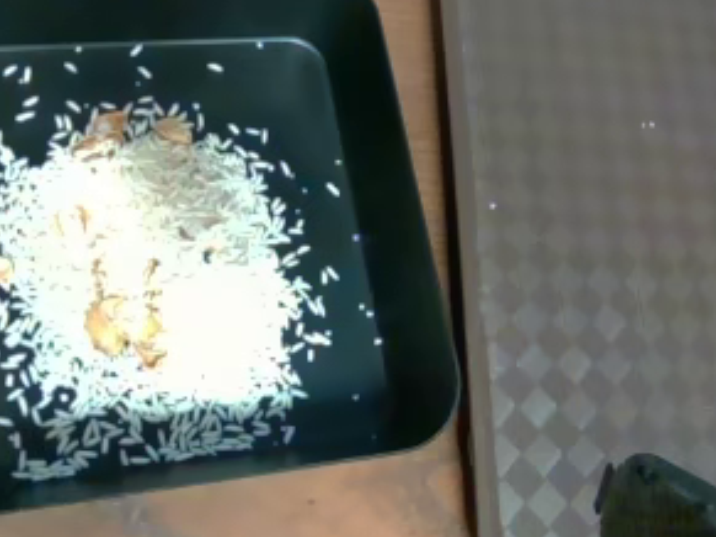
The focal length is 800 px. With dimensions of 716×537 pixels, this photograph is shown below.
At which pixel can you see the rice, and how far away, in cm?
(143, 279), 28.8 cm

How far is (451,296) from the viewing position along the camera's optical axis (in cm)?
32.8

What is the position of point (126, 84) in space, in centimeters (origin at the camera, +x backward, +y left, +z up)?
(-30.9, 9.3, 7.4)

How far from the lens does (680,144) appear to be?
1.262 ft

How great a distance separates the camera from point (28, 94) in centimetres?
29.5

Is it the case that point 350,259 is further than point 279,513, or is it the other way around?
point 350,259

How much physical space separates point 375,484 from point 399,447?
2.7 cm

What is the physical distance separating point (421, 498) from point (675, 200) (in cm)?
17.8

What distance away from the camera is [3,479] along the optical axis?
0.258 meters

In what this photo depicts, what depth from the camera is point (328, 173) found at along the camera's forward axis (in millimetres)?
327

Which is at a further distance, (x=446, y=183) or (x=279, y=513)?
(x=446, y=183)

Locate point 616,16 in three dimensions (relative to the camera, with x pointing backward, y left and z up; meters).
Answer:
(-0.395, -0.122, 0.121)

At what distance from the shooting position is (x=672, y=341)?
35.3 centimetres

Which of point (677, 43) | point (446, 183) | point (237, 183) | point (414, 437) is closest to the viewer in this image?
point (414, 437)

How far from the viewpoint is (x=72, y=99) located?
300 mm

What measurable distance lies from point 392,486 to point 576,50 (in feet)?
0.712

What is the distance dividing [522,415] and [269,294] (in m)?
0.108

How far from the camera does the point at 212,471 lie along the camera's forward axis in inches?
10.85
